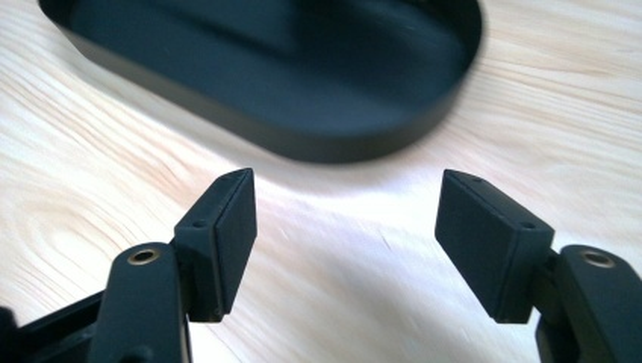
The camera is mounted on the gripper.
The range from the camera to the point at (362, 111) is 18.3 centimeters.
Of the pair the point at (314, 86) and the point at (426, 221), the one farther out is the point at (314, 86).
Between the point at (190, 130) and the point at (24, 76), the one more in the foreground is the point at (190, 130).
